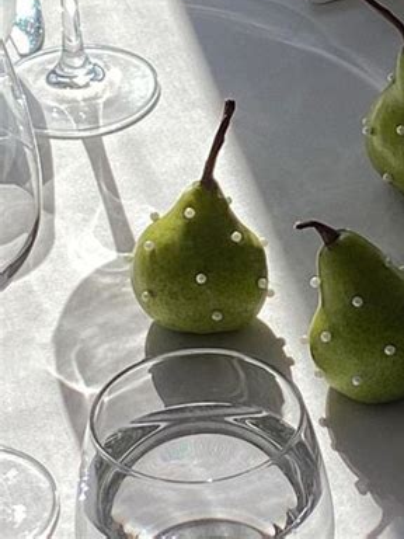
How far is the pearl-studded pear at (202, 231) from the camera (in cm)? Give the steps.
Opposite edges: (223, 105), (263, 306)
Physical span ≈ 8.7 cm
Span in the image = sqrt((263 - 223)^2 + (306 - 105)^2) = 205 px
Focal length ≈ 2150 px
Depth = focal length * physical span / span in the image = 2150 * 8.7 / 205 = 91.2 cm
